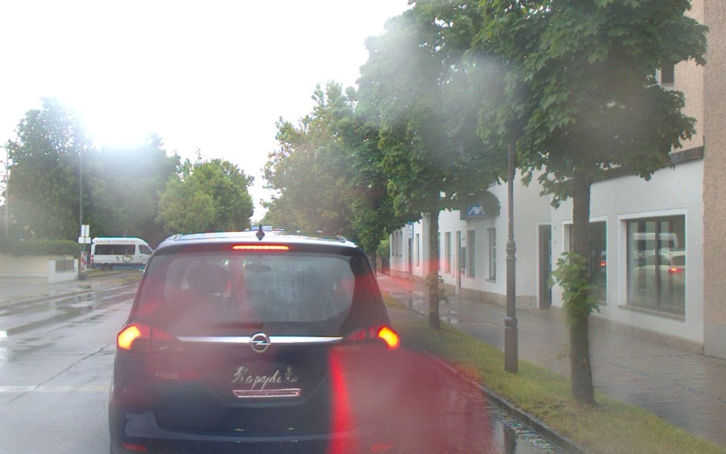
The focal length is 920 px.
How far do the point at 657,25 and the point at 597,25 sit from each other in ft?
2.12

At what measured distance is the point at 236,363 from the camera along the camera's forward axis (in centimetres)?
495

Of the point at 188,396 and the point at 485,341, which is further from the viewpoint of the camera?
the point at 485,341

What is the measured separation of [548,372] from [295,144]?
46500 mm

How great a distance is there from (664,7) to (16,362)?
380 inches

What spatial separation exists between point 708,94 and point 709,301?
290 cm

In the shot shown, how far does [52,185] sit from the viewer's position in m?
54.8

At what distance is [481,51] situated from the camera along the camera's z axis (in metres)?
9.20

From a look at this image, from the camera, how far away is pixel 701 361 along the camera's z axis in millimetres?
12762

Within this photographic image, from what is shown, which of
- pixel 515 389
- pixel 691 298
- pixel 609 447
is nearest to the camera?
pixel 609 447

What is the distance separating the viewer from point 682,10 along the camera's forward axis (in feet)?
26.3

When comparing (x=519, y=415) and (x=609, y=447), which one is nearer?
(x=609, y=447)

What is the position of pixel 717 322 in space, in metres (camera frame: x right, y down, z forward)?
(5.11, 1.32, 13.68)

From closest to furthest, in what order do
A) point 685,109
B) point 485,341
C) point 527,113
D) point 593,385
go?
point 685,109, point 527,113, point 593,385, point 485,341

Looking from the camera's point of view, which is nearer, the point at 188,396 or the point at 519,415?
the point at 188,396

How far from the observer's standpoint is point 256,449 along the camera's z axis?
487cm

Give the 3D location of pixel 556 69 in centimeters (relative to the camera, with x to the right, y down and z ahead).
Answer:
(165, -128, 808)

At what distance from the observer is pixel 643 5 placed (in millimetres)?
7385

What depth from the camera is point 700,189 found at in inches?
562

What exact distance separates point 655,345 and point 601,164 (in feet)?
25.3

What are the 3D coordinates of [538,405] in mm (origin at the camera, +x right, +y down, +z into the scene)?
(1657, 1614, 8831)

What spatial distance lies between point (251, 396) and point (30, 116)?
57228mm

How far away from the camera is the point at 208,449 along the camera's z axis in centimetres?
491
